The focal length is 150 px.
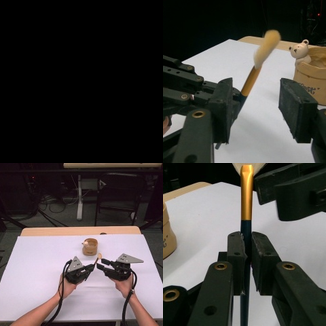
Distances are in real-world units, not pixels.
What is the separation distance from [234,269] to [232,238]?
0.023 m

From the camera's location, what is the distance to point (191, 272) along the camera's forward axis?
0.708 ft

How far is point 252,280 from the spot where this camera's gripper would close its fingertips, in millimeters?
116

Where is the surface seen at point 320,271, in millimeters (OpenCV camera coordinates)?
(122, 43, 242)

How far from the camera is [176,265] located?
8.78 inches

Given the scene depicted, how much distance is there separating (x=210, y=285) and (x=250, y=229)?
0.046m

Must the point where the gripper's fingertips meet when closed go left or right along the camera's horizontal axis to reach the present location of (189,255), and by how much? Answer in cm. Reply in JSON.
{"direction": "left", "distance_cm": 9.5}

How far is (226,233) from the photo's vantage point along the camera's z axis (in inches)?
11.48

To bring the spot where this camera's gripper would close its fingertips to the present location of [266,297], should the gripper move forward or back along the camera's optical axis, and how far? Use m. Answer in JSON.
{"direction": "forward", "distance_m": 0.086}

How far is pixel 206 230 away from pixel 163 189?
914 millimetres

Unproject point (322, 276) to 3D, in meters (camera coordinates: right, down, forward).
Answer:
(0.120, 0.049, 0.234)

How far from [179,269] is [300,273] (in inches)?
7.62

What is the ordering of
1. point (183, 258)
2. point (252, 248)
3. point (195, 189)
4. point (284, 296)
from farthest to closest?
1. point (195, 189)
2. point (183, 258)
3. point (252, 248)
4. point (284, 296)

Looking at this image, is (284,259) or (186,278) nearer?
(186,278)

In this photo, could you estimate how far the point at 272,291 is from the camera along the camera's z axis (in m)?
0.085

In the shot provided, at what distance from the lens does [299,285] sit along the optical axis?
62 millimetres

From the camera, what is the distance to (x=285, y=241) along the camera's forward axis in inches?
11.45

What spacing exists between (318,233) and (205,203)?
0.278 metres

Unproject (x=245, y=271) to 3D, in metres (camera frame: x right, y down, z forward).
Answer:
(0.000, 0.017, 0.095)

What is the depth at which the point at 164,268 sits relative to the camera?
216 mm

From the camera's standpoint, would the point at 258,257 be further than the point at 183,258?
No

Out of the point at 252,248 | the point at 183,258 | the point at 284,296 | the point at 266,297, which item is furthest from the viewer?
the point at 183,258

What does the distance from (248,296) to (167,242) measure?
0.172m

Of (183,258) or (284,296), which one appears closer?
(284,296)

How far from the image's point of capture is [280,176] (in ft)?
0.415

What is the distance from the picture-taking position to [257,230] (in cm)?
31.0

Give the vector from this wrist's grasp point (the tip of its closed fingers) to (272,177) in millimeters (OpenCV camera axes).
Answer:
(19, -58, 12)
